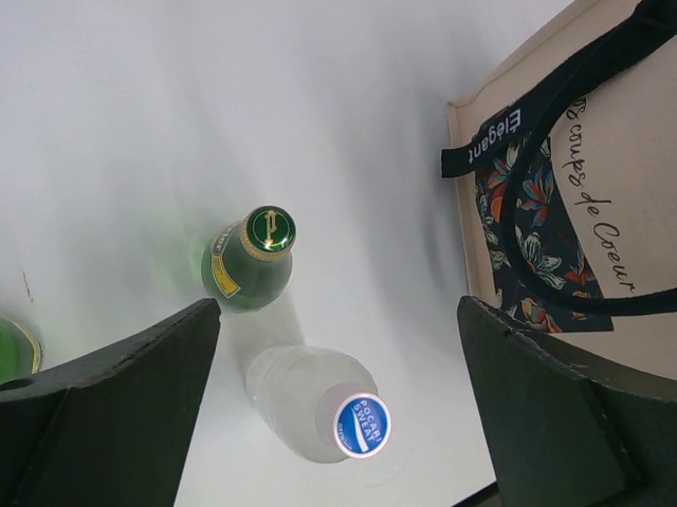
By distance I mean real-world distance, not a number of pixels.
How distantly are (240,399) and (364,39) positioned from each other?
42.0cm

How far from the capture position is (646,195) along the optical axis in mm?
269

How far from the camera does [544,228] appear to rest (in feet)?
1.20

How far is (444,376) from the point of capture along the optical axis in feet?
1.44

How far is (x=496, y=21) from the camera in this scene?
567 mm

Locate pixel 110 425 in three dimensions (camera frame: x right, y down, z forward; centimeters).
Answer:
(-4.6, 3.3, 8.1)

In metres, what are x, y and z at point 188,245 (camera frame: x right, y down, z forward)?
(-0.140, -0.010, 0.376)

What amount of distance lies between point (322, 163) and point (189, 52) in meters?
0.17

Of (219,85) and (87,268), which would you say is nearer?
(87,268)

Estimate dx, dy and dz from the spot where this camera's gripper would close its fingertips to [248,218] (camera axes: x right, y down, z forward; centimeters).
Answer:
(-4.7, -3.8, 6.6)

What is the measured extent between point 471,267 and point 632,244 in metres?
0.19

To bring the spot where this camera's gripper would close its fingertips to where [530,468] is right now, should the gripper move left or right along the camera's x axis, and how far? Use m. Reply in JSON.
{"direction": "right", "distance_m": 0.045}

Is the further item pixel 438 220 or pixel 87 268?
pixel 438 220

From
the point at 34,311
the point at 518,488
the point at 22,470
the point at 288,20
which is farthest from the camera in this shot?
the point at 288,20

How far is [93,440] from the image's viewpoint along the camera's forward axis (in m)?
0.07

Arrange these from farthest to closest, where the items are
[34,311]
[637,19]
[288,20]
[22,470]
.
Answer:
1. [288,20]
2. [34,311]
3. [637,19]
4. [22,470]

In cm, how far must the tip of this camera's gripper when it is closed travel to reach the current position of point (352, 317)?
27.0

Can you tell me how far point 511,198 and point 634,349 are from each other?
0.14 meters

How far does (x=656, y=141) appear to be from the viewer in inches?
10.28

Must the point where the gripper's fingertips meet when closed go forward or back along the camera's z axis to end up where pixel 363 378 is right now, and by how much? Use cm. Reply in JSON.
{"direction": "forward", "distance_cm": 7.9}

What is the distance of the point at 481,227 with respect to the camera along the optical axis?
0.45 metres

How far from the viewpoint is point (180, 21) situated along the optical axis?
1.359 ft

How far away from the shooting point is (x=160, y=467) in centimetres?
10.1

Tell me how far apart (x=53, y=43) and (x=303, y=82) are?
0.761 feet

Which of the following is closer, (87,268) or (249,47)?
(87,268)

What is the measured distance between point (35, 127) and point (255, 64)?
0.21 meters

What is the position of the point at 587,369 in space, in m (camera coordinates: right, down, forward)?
(0.049, 0.023, 0.082)
